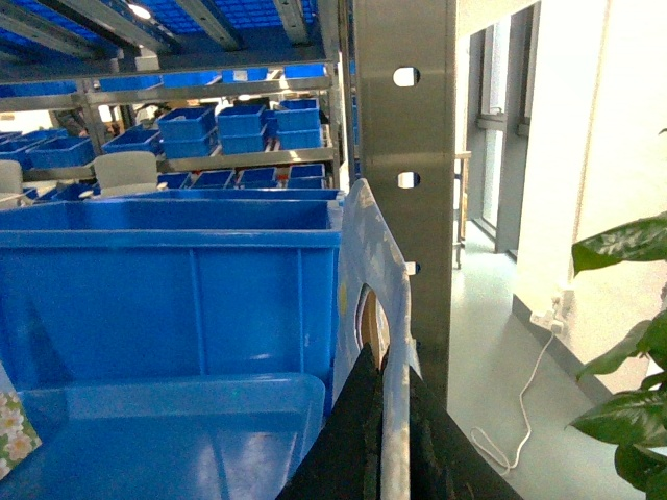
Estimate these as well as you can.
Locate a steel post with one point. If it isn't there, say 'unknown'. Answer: (406, 156)
